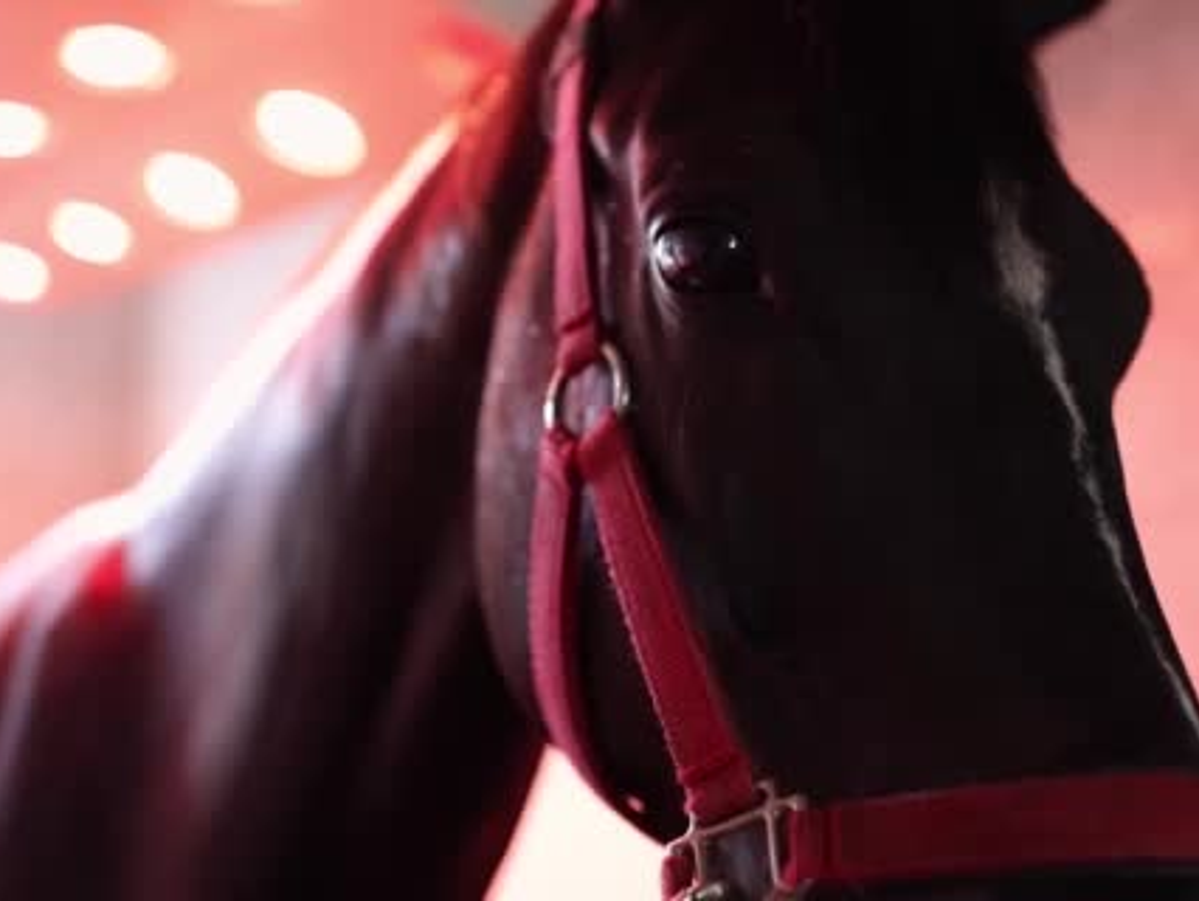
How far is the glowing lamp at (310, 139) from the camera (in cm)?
173.1
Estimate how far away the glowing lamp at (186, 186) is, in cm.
191.7
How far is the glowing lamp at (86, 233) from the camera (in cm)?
201.6
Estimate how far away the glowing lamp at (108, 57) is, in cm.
144.1
